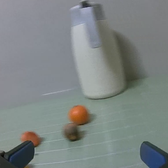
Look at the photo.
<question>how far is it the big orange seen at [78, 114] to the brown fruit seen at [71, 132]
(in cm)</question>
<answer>It's about 5.6 centimetres.</answer>
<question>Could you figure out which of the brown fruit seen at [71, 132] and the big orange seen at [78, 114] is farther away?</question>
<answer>I'd go with the big orange.</answer>
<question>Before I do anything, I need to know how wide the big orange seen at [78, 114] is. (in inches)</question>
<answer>Probably around 1.7 inches.</answer>
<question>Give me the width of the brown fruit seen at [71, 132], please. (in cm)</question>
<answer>About 2.8 centimetres across.</answer>
